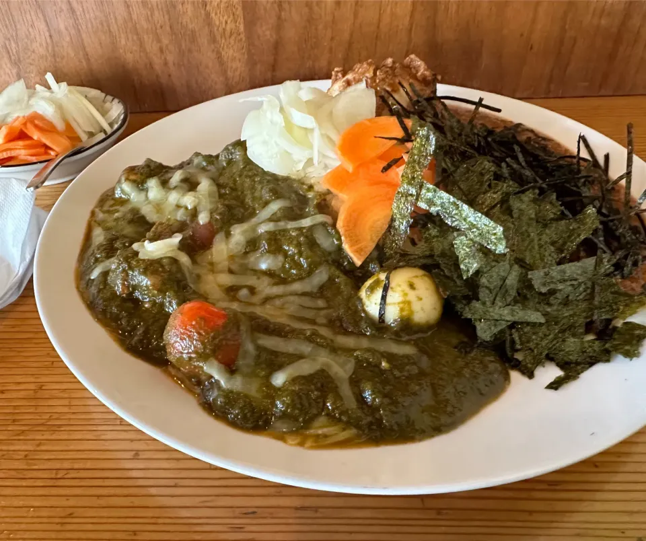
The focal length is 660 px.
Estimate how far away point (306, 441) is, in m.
0.224
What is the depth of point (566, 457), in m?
0.212
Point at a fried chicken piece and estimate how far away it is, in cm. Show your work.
Location: (387, 79)
Endpoints: (332, 79), (438, 77)
Apparent size = √((438 − 332)² + (79 − 77)²) = 106 px
Physical size ≈ 5.5 cm
Distance = focal length × physical size / apparent size = 660 × 5.5 / 106 = 34.2 cm
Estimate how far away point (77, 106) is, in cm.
35.9
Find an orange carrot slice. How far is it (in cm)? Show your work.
Location: (365, 220)
Endpoints: (350, 258), (383, 185)
Apparent size = √((383 − 350)² + (258 − 185)²) = 80 px
Physical size ≈ 3.4 cm
Distance = focal length × physical size / apparent size = 660 × 3.4 / 80 = 28.1 cm
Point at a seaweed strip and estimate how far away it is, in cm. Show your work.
Location: (410, 186)
Endpoints: (391, 252), (428, 126)
Apparent size = √((428 − 391)² + (252 − 126)²) = 131 px
Physical size ≈ 5.3 cm
Distance = focal length × physical size / apparent size = 660 × 5.3 / 131 = 26.7 cm
